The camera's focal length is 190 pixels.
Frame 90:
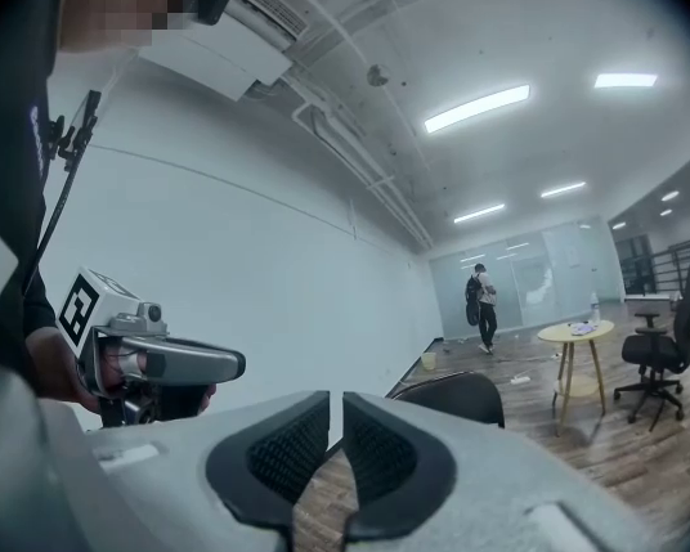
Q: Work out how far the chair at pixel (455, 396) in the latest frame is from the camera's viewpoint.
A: ~43 cm
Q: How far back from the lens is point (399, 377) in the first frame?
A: ~244 cm
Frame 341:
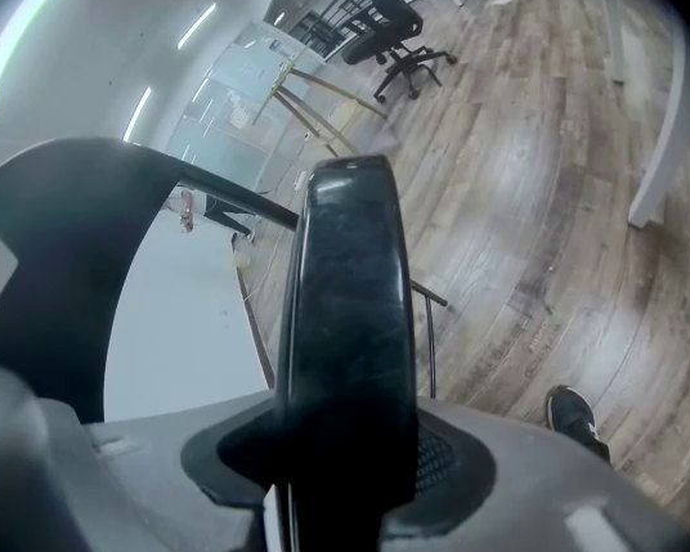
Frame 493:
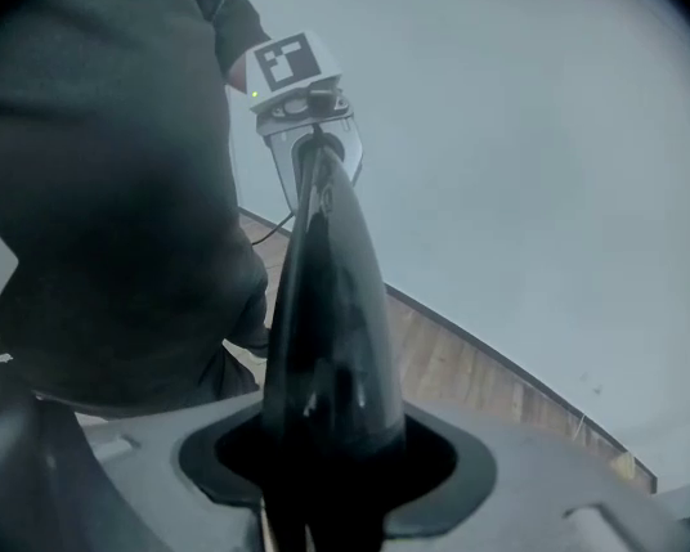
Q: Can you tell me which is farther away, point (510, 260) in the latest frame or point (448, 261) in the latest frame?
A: Point (448, 261) in the latest frame
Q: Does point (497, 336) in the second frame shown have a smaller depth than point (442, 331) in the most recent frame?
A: Yes
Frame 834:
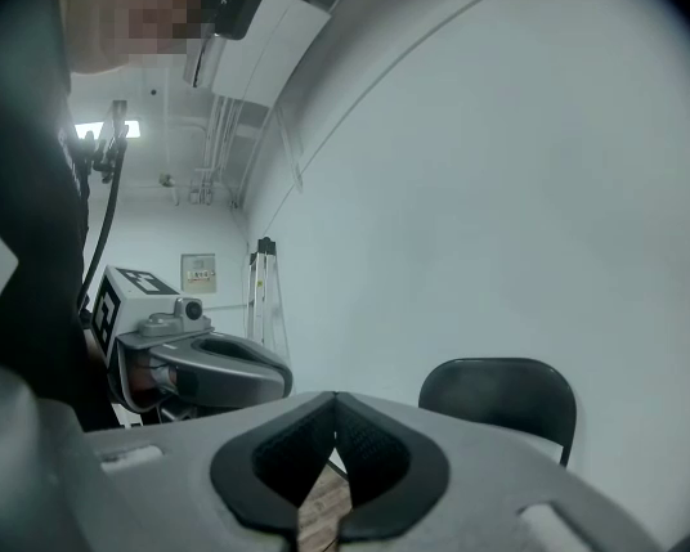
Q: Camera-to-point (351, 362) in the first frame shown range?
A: ~169 cm
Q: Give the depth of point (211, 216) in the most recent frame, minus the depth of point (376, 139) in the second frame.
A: 138 cm
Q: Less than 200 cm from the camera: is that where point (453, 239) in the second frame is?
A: Yes
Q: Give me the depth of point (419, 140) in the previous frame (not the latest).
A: ~77 cm
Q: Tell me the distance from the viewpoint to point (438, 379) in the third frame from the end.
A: ~56 cm
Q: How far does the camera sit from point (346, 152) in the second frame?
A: ~138 cm
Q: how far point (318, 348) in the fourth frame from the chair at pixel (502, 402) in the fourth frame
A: ~96 cm
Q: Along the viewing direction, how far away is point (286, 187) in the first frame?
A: ~158 cm
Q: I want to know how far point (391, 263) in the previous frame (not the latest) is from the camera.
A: ~121 cm
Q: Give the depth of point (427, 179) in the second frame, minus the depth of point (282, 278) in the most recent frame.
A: -75 cm
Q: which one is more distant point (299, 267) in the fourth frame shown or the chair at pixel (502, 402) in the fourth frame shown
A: Point (299, 267) in the fourth frame shown
